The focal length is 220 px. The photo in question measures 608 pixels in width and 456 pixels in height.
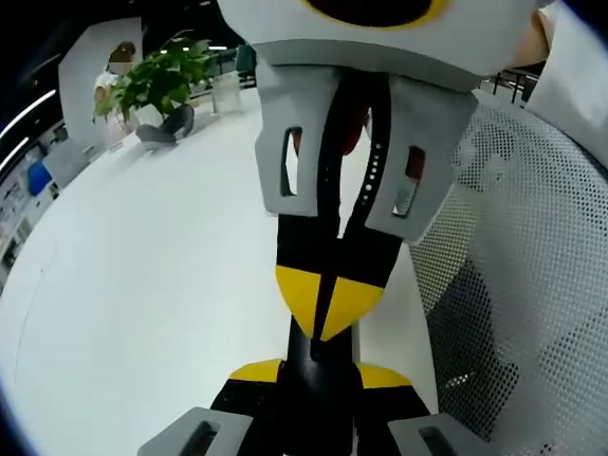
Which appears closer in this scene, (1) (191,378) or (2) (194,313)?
(1) (191,378)

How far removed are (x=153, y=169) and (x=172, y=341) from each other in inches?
14.99

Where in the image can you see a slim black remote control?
(316, 397)

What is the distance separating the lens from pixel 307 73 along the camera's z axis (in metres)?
0.072

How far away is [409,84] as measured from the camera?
6.3 cm

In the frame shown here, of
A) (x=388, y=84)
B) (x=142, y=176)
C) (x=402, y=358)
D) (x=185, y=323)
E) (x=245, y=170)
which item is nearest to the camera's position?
(x=388, y=84)

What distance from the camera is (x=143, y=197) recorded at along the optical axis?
0.974 feet

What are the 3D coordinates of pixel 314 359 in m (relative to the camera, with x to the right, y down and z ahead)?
(0.005, 0.077, 0.116)

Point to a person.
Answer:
[110,79]

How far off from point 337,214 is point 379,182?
0.077ft

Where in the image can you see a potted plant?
[163,79]

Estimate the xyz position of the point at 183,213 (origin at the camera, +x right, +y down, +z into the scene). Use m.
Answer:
(-0.150, -0.021, 0.249)

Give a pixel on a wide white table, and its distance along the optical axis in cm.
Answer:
(152, 286), 17.2 cm

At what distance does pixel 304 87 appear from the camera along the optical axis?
2.93 inches

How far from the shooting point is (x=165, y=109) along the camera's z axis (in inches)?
18.15

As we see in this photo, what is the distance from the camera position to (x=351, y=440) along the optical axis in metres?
0.071

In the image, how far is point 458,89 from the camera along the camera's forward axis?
0.055 meters

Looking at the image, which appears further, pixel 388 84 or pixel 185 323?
pixel 185 323

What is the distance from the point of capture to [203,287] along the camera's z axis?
170mm

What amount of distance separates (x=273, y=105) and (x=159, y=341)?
0.178m

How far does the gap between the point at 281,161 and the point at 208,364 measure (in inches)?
5.34
